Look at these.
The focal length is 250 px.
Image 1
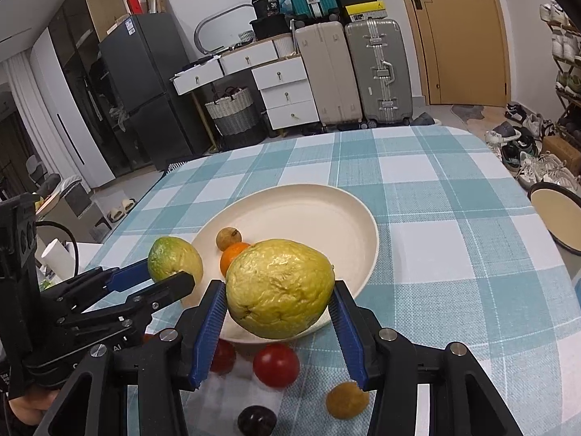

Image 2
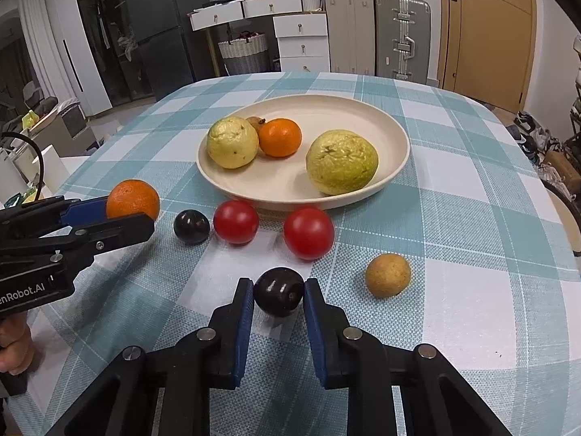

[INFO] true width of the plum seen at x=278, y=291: 0.023m
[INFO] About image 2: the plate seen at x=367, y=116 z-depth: 0.246m
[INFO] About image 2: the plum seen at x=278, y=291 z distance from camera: 0.111m
